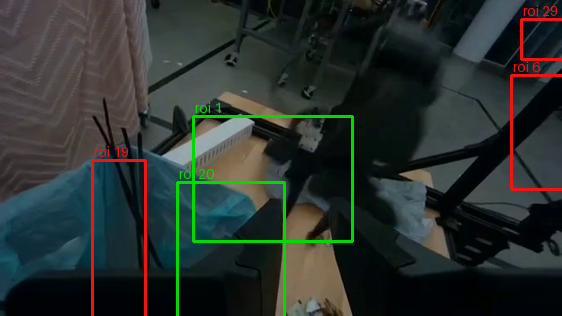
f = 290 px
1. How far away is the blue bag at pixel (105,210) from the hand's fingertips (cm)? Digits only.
30.5
